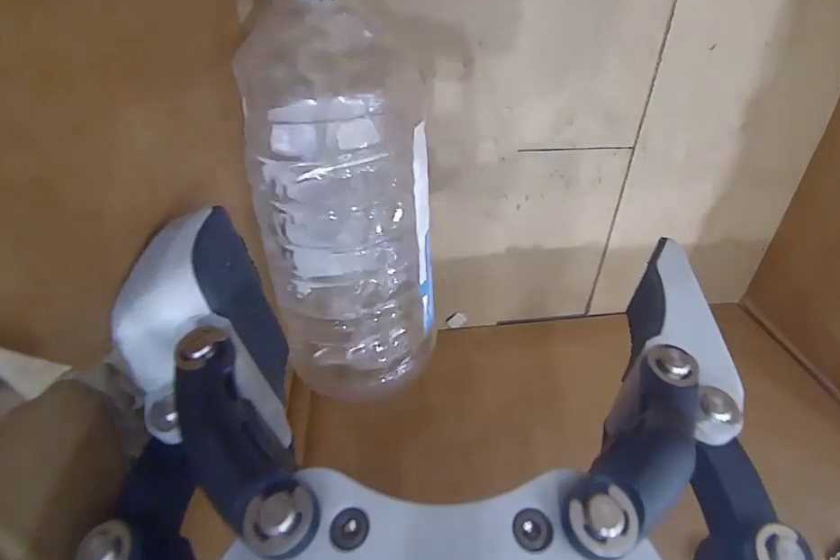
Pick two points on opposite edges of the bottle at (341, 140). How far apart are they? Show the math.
True size: about 5.9 cm
Endpoints: (246, 152), (424, 130)
Apparent size = sqrt((424 - 246)^2 + (152 - 130)^2) = 179 px
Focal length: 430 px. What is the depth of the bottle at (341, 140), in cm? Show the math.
Depth = focal length * true size / apparent size = 430 * 5.9 / 179 = 14.2 cm
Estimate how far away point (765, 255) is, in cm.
26.4
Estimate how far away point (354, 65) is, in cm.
13.4
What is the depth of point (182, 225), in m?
0.106
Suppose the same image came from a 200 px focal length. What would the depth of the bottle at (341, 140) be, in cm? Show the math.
Depth = focal length * true size / apparent size = 200 * 5.9 / 179 = 6.6 cm
